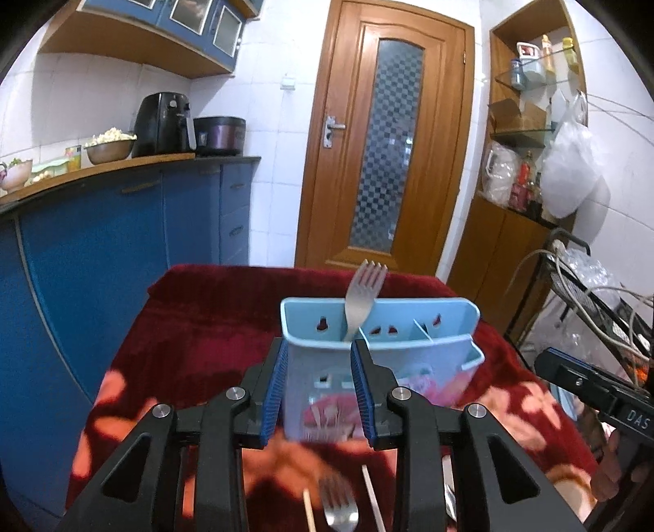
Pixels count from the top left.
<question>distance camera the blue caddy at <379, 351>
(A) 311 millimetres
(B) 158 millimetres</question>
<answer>B</answer>
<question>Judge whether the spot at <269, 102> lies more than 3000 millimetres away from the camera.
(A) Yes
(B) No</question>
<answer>B</answer>
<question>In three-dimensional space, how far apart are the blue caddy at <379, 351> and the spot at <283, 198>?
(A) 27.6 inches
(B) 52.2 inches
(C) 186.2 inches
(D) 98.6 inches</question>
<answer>B</answer>
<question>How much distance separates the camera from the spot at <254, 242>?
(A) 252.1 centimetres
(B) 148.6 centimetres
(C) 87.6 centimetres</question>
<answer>B</answer>
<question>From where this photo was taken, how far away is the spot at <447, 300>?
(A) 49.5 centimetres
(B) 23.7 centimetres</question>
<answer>B</answer>
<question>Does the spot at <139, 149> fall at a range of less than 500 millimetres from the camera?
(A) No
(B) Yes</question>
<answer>A</answer>
